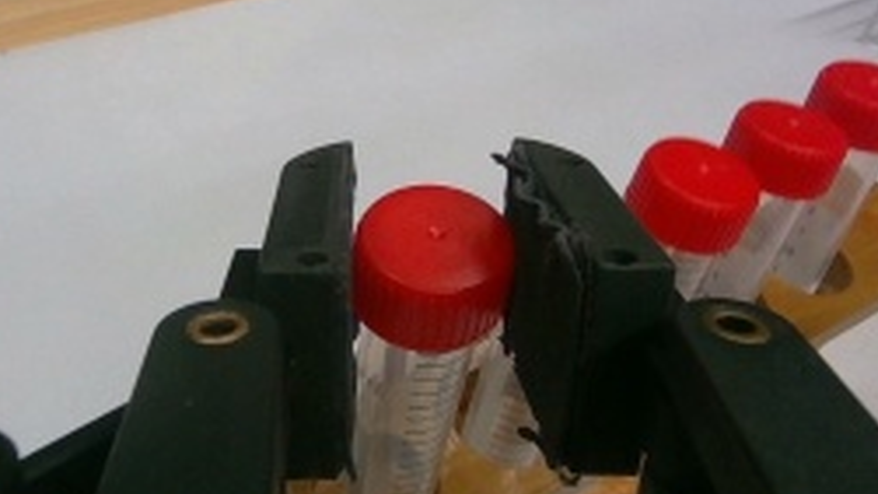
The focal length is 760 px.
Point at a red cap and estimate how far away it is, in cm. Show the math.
Location: (690, 194)
Endpoints: (636, 169), (746, 224)
Span in the image = sqrt((746 - 636)^2 + (224 - 169)^2) = 123 px
True span: about 2.0 cm
Distance from the camera = focal length * true span / span in the image = 760 * 2.0 / 123 = 12.4 cm
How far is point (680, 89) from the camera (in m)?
0.38
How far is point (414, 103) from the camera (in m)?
0.36
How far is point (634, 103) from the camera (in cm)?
37.1
